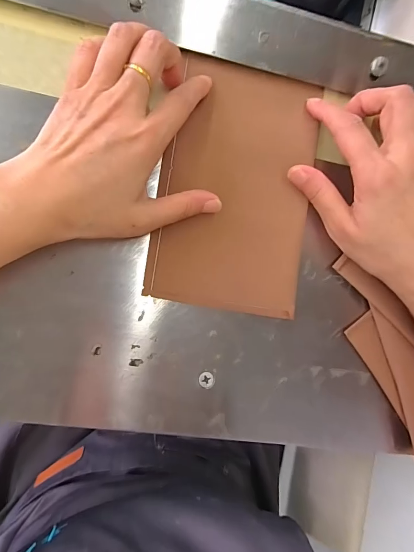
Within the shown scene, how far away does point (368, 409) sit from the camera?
0.285m

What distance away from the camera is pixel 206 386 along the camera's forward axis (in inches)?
9.79

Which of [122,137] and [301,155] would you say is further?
[301,155]

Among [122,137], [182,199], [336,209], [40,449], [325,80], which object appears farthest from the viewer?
[40,449]

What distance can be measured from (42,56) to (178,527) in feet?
1.081

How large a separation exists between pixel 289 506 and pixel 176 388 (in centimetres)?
41.2

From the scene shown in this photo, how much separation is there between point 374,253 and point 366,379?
0.344 ft

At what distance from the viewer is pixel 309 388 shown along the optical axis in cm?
27.0

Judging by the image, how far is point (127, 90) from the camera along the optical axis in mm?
193

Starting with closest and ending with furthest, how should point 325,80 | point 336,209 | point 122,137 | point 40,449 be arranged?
1. point 122,137
2. point 336,209
3. point 325,80
4. point 40,449

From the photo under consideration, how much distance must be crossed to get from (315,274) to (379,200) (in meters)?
0.068

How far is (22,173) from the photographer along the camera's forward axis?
178 millimetres

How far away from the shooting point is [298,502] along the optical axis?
1.669 feet

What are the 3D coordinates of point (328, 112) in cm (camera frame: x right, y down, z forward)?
(8.5, -11.7, 25.2)

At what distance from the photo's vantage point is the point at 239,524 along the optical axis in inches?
9.13

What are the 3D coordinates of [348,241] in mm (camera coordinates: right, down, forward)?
(100, -24, 255)

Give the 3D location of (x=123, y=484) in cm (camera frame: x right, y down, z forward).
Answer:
(-8.3, 20.4, 32.4)

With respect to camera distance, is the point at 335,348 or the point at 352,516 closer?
the point at 335,348

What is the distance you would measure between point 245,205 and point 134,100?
0.350 feet

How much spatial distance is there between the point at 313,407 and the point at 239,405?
2.36 inches

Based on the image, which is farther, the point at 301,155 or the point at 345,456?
the point at 345,456

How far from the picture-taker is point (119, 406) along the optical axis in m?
0.232

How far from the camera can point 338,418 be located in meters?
0.275
